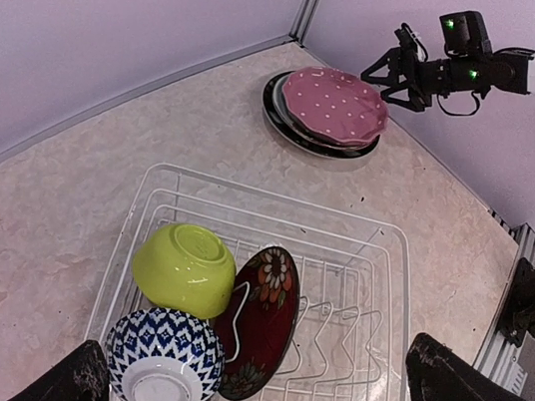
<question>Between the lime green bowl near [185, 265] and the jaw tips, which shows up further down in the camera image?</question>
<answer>The jaw tips.</answer>
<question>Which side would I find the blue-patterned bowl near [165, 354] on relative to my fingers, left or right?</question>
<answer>Left.</answer>
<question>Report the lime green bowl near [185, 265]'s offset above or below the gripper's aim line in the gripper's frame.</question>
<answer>11.6 centimetres down.</answer>
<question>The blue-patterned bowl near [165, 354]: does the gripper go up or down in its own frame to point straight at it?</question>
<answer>Down.</answer>
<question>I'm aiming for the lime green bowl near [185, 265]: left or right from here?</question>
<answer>Left.</answer>
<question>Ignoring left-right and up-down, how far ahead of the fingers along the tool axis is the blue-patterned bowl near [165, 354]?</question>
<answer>10.8 centimetres.</answer>
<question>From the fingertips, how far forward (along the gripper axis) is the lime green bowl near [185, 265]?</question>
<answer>18.7 centimetres.</answer>
